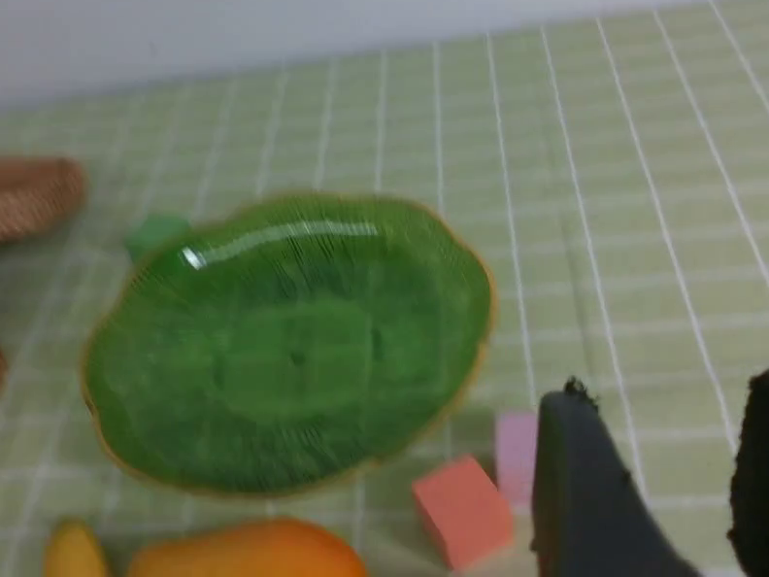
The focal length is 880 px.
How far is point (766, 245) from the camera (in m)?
0.552
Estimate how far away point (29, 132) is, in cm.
89.0
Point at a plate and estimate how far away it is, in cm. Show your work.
Pixel: (288, 345)
Endpoints: (87, 344), (487, 344)
Apparent size = 487 − 87 = 400 px
Physical size ≈ 24.7 cm
Depth = focal length × physical size / apparent size = 880 × 24.7 / 400 = 54.3 cm
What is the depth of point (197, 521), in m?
0.490
